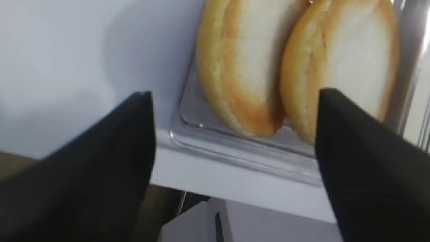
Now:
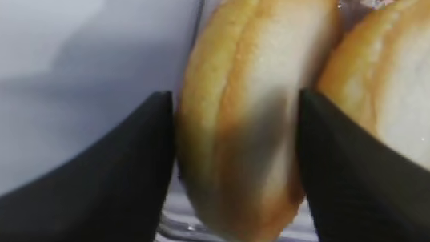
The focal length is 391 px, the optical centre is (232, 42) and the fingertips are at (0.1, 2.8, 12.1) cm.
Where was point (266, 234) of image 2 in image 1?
[260, 127]
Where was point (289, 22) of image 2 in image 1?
out of view
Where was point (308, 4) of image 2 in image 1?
out of view
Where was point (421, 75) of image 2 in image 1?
[361, 33]
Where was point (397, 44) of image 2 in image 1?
[342, 6]
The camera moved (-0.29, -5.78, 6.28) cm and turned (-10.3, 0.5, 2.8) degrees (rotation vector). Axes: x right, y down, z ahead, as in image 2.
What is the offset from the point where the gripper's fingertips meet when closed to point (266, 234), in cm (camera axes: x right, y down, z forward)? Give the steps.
Match in image 1: (260, 127)
Lens distortion: small
With the camera's turn undone = (260, 127) rotated by (10.3, -0.5, -2.8) degrees = (258, 54)
Parallax in y = 54 − 234 = -180 px
Pixels from centre = 54 − 42 = 12 px
Depth = (focal length × move down − pixels from centre × move ahead) ÷ parallax = (391 × (-5.78) − 12 × 6.28) ÷ (-180) = (-2259.98 − 75.36) ÷ (-180) = -2335.34 ÷ (-180) = 13.0 cm
Right of the camera = (x − centre x) × depth ÷ focal length = (266 − 232) × 13.0 ÷ 391 = 1.1 cm
Down from the camera = (y − centre y) × depth ÷ focal length = (234 − 42) × 13.0 ÷ 391 = 6.4 cm
Offset = (right, down, depth) − fingertips = (1.1, 6.4, 13.0) − (0.1, 2.8, 12.1) = (1.0, 3.6, 0.9) cm
Is that point where the fingertips would close? no
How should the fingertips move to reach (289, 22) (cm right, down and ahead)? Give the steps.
Match in image 1: out of view, so can't triangulate
Depth ≈ 12.3 cm
Right of the camera = (x − centre x) × depth ÷ focal length = (289 − 232) × 12.3 ÷ 391 = 1.8 cm
Down from the camera = (y − centre y) × depth ÷ focal length = (22 − 42) × 12.3 ÷ 391 = -0.6 cm
Offset = (right, down, depth) − fingertips = (1.8, -0.6, 12.3) − (0.1, 2.8, 12.1) = (1.7, -3.4, 0.2) cm
Is that point where the fingertips would close? no
